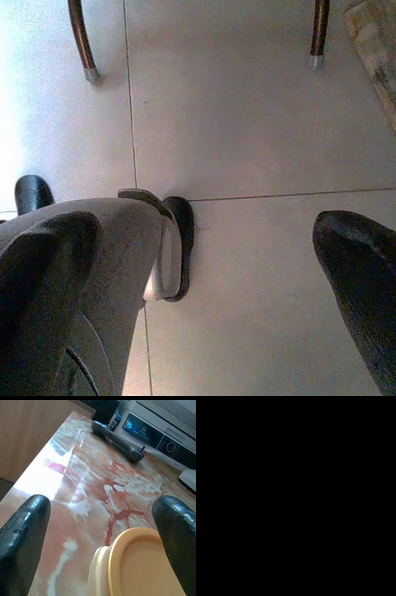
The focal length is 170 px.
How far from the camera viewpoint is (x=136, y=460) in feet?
1.673

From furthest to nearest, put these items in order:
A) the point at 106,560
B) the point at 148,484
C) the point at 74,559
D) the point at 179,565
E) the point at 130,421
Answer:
1. the point at 130,421
2. the point at 148,484
3. the point at 74,559
4. the point at 106,560
5. the point at 179,565

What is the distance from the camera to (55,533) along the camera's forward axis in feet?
0.577

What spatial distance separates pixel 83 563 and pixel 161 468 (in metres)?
0.614

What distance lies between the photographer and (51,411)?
0.869 metres

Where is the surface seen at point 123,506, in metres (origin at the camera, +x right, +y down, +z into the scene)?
(0.046, 0.016, 0.296)

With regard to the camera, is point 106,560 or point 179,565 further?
point 106,560

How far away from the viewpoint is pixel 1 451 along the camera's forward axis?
986 millimetres

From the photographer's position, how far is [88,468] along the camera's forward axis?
1.108 ft

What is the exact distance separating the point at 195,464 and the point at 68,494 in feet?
3.131

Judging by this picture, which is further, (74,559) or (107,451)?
(107,451)

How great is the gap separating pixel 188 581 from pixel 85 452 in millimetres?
359

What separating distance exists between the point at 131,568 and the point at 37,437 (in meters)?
0.987

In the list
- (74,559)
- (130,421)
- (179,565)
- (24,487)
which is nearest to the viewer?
(179,565)

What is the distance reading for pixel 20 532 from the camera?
0.065 meters

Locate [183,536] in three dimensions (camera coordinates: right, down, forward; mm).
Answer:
(38, 17, 76)

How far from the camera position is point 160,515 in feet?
0.318

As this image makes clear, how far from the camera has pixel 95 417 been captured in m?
0.892

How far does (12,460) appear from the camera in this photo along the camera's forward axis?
1.024m

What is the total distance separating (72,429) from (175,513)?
45.5 centimetres

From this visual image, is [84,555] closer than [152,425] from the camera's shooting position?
Yes

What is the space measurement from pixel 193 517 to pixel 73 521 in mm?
148

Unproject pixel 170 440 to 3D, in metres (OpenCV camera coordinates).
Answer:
(0.380, -0.299, 0.868)
